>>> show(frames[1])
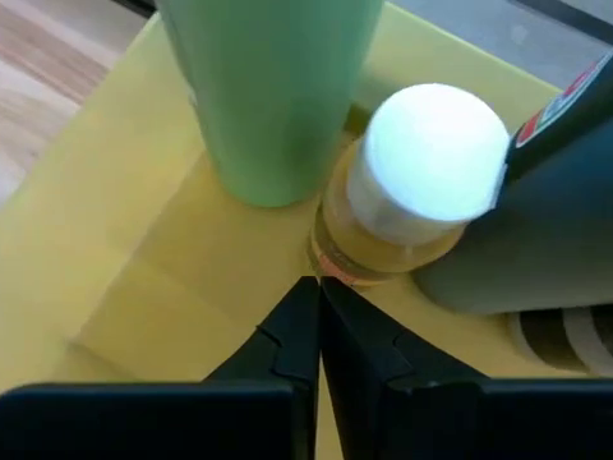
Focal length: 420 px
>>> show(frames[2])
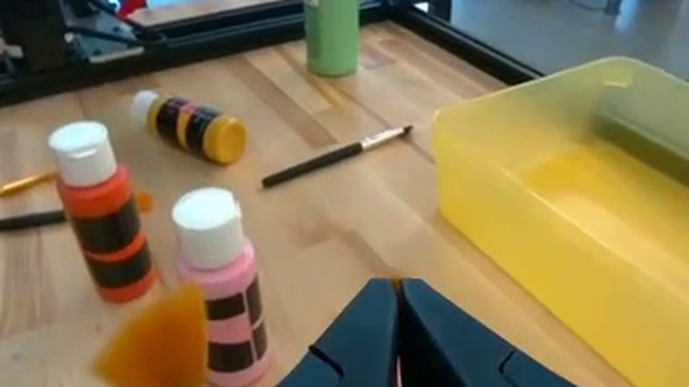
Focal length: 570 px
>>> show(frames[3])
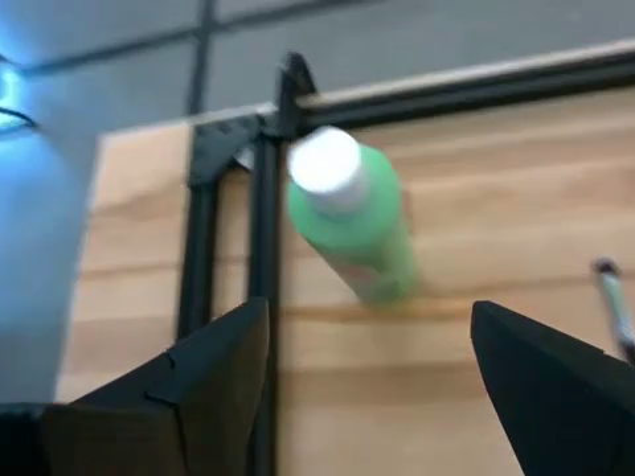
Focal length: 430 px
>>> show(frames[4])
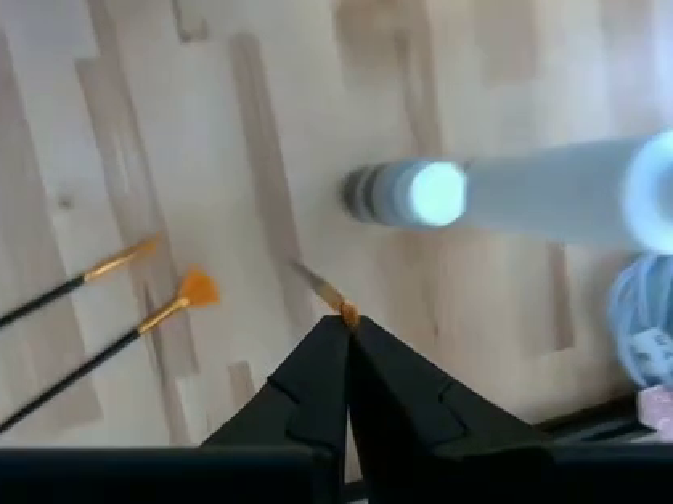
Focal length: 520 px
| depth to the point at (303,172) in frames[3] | 6 inches. |
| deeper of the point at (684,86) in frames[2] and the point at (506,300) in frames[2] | The point at (684,86) in frames[2]. |
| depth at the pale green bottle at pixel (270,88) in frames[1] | 3 inches. |
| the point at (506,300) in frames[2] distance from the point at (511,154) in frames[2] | 5 inches. |
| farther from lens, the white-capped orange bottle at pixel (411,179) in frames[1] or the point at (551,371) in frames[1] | The point at (551,371) in frames[1]. |
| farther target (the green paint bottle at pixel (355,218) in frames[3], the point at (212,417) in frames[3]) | The green paint bottle at pixel (355,218) in frames[3]. |
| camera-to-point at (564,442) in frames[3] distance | 3 inches. |
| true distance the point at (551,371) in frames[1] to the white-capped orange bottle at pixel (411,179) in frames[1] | 5 inches. |
